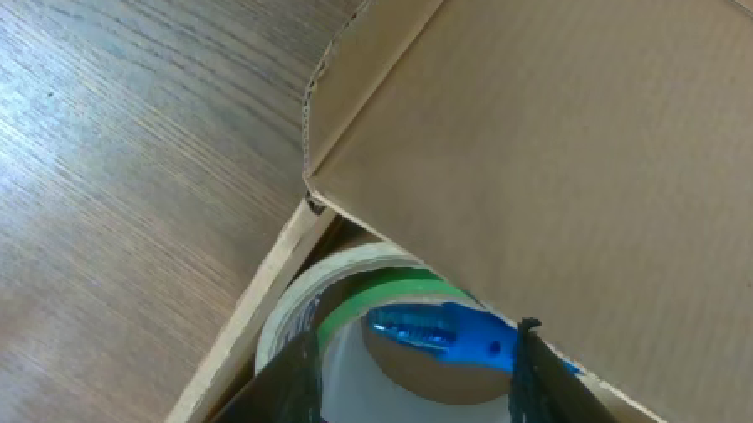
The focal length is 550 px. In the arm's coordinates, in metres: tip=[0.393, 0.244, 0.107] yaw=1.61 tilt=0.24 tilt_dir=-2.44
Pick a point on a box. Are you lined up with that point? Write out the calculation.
Box: pixel (599, 128)
Where the gripper would land: (422, 335)
Error right in the picture ≈ 0.035 m
Error up in the picture ≈ 0.034 m
Picture right, in the arm's axes = (cos(yaw), sin(yaw)) = (cos(1.61), sin(1.61)) = (-0.039, 0.999)
Picture up, in the arm's axes = (-sin(yaw), cos(yaw)) = (-0.999, -0.039)
Move = error right · picture right + error up · picture up = 0.035 · (-0.039, 0.999) + 0.034 · (-0.999, -0.039) = (-0.035, 0.034) m
Goal = tip + move = (0.393, 0.244) + (-0.035, 0.034) = (0.358, 0.278) m
Distance to move = √((-0.035)² + 0.034²) = 0.049 m
Lined up (within 0.02 m)? 0.049 ≥ 0.02, so no
